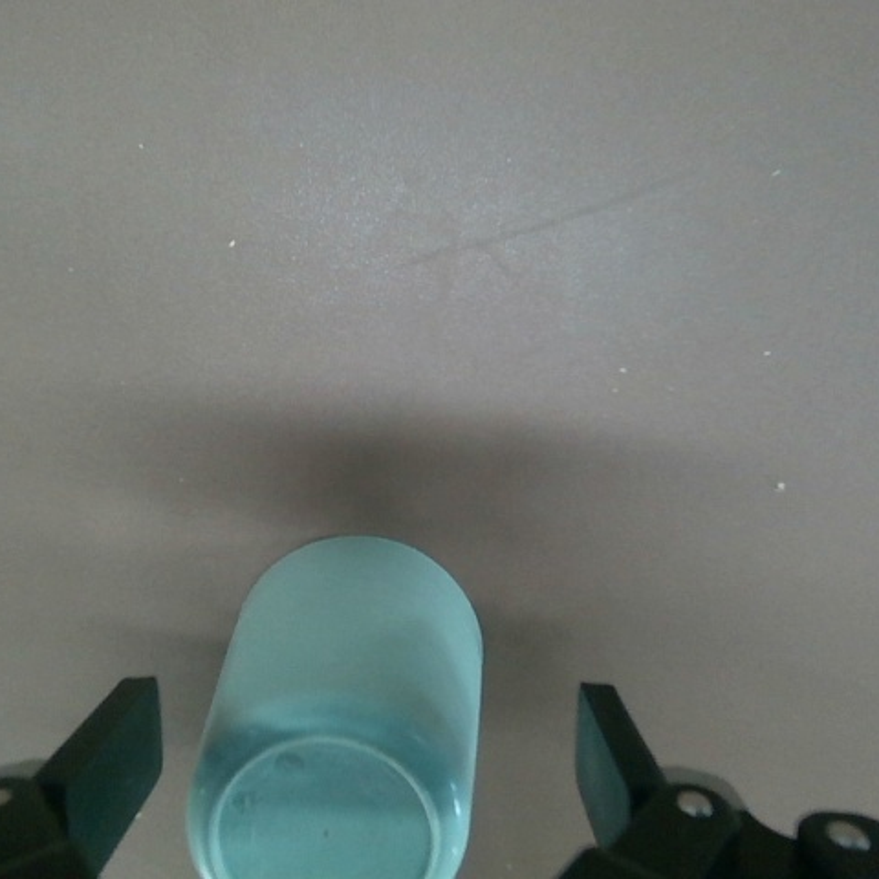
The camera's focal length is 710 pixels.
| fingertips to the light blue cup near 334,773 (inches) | 1.3 |
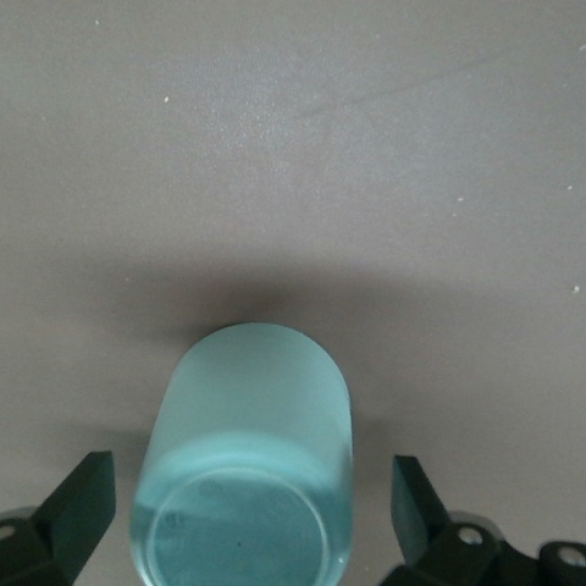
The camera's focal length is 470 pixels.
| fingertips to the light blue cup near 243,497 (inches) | 2.2 |
